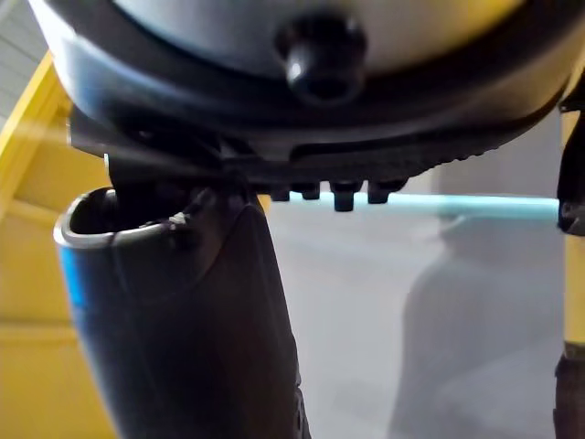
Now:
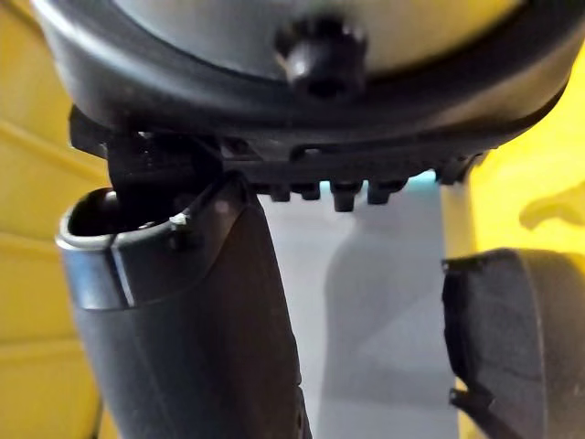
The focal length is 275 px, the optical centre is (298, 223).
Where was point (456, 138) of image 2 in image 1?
on the gripper
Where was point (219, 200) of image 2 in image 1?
on the gripper
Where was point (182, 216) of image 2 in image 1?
on the gripper
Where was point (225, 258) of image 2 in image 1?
on the gripper
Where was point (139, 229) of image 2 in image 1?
on the gripper
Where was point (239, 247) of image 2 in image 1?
on the gripper
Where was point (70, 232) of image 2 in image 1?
on the gripper
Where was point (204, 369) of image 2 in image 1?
on the gripper
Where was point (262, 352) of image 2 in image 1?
on the gripper
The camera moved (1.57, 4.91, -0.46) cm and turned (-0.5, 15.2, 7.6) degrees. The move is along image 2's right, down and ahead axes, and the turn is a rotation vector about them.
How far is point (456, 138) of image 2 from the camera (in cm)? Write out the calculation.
Same point in image 1: it moves with the camera, so can't triangulate
Depth by eye ≈ 6.7 cm
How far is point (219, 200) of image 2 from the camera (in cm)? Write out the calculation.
Same point in image 1: it moves with the camera, so can't triangulate
Depth by eye ≈ 6.1 cm
